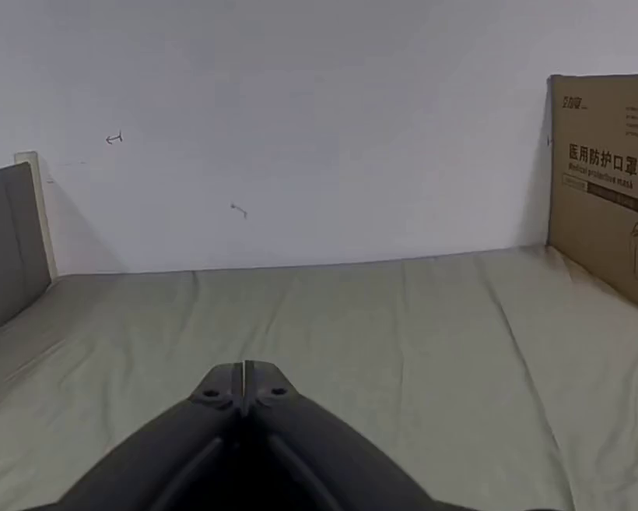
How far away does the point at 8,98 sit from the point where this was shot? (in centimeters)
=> 100.8 centimeters.
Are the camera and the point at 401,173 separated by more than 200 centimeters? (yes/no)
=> No.
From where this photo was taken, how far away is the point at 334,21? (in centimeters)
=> 103.5 centimeters.
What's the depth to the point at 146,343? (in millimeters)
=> 827 millimeters.
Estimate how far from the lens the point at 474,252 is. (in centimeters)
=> 124.4 centimeters.
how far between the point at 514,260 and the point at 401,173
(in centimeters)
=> 40.0 centimeters.
